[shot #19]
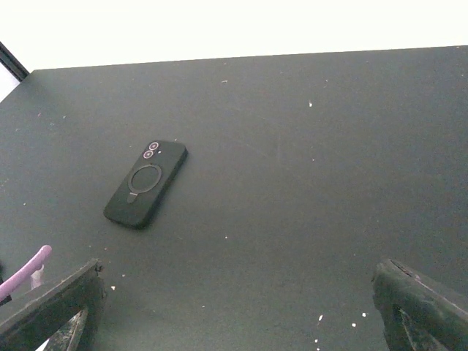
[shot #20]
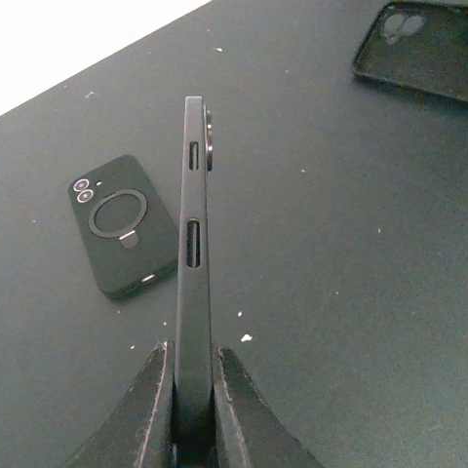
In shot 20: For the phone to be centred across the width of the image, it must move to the right.
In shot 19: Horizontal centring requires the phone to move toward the right.
